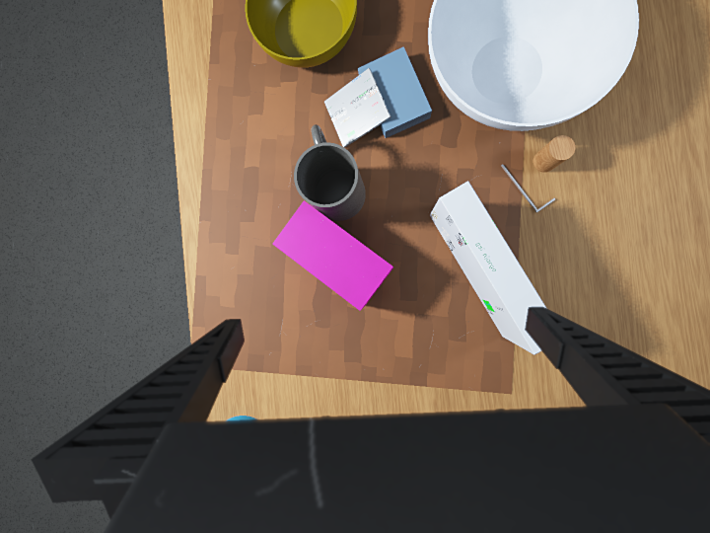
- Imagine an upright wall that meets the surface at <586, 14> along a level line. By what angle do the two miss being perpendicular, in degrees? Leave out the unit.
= 55
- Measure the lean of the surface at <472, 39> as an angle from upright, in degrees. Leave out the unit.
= 52
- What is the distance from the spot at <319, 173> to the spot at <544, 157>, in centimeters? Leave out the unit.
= 26.6
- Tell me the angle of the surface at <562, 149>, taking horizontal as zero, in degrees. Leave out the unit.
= 0
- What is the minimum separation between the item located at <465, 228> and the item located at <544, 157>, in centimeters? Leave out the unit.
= 10.8
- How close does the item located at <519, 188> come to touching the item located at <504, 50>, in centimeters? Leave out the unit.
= 4.9
